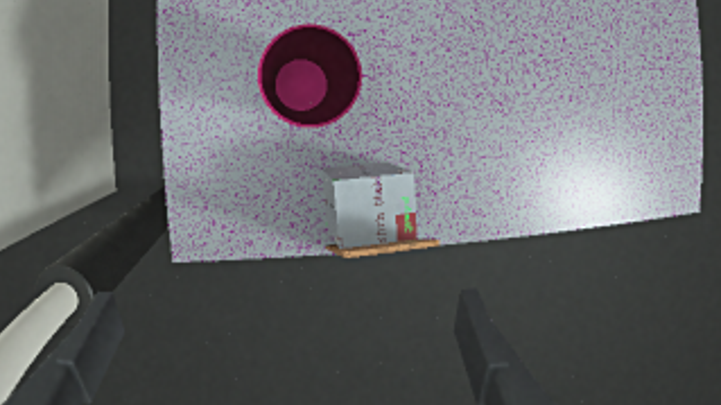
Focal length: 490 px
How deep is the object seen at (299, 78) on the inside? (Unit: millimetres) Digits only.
139
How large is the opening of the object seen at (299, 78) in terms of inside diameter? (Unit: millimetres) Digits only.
92
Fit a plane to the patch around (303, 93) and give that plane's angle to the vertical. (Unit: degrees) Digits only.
89
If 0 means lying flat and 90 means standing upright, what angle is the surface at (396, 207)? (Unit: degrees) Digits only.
0
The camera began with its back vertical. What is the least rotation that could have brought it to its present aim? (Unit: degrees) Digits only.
76
